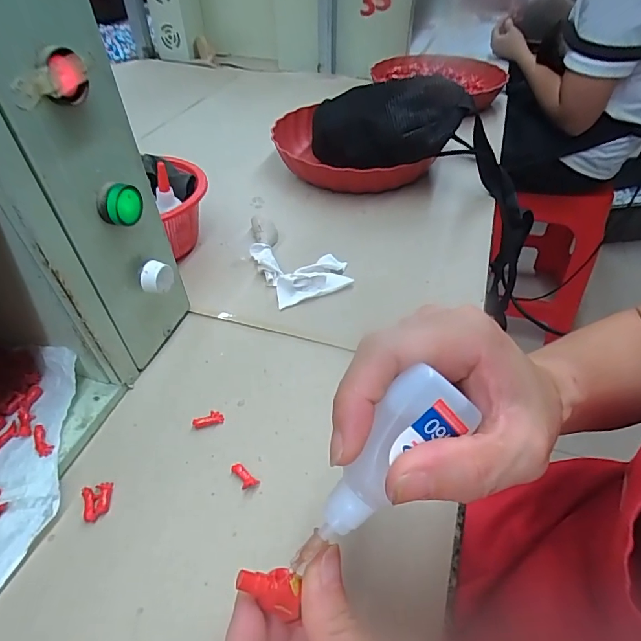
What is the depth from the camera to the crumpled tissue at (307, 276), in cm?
46.7
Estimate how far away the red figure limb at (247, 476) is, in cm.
30.6
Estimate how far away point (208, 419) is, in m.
0.336
